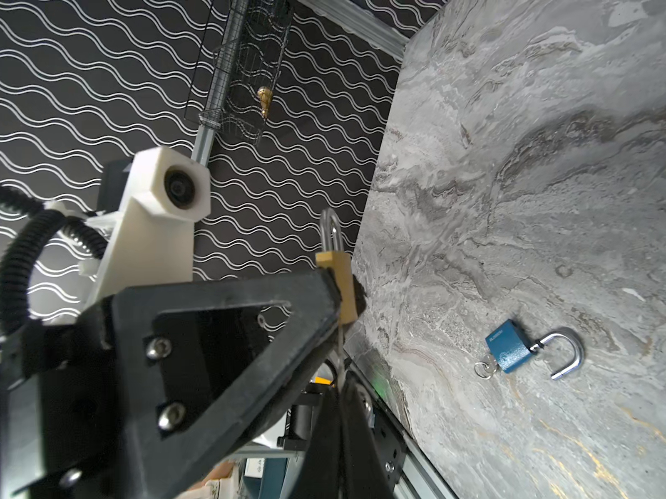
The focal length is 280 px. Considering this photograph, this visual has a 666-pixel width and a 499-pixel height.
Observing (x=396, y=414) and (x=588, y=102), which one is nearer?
(x=588, y=102)

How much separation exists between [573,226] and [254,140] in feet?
2.00

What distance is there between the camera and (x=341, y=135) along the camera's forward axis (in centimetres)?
72.2

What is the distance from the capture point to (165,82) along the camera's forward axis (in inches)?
22.81

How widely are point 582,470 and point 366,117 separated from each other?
0.73 m

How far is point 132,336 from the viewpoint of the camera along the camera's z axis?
0.335ft

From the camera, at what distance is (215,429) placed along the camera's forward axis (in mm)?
91

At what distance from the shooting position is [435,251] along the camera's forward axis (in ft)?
1.38

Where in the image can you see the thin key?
(339,345)

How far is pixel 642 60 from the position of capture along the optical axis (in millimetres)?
230

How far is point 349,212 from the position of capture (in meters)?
0.75

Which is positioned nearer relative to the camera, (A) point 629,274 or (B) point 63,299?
(A) point 629,274

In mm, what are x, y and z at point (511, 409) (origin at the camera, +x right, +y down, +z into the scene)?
(176, 147, 273)

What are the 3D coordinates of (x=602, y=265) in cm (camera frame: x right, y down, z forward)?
(22.7, 1.3, 22.8)

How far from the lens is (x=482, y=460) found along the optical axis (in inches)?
11.35

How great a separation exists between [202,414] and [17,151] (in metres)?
0.71

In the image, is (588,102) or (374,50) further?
(374,50)

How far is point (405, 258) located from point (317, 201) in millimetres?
312
